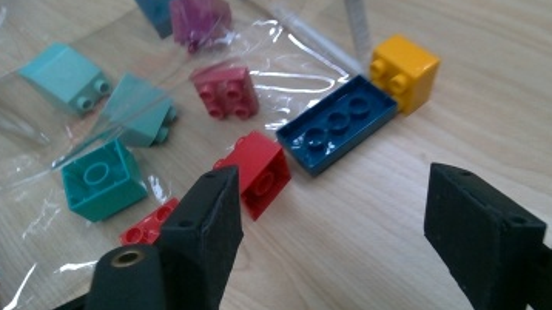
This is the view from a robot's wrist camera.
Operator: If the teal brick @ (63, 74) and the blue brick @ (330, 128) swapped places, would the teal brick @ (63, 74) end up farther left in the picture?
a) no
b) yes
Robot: a) no
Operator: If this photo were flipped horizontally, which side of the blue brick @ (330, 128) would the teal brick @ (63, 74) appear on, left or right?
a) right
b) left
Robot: a) right
